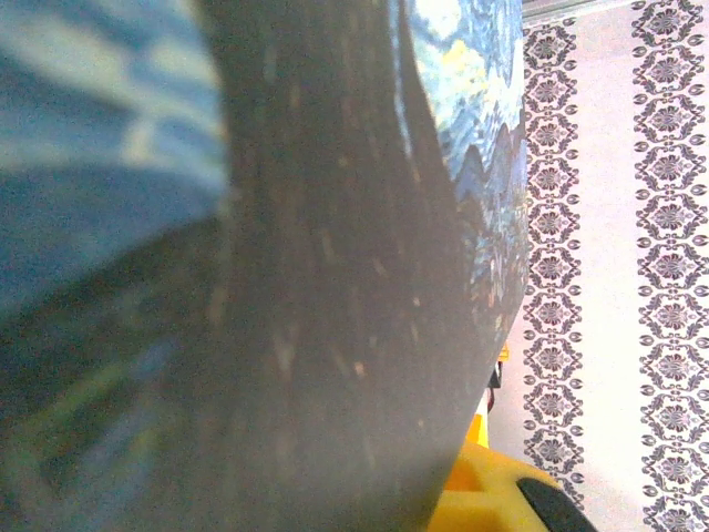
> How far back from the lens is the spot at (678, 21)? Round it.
About 52 cm from the camera.
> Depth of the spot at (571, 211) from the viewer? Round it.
The camera is 57 cm from the spot at (571, 211).
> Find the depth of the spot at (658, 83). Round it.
I'd say 53 cm.
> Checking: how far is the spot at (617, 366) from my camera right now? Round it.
54 cm, roughly.
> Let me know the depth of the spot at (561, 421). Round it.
It's about 56 cm away.
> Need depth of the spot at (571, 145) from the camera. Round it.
I'd estimate 57 cm.
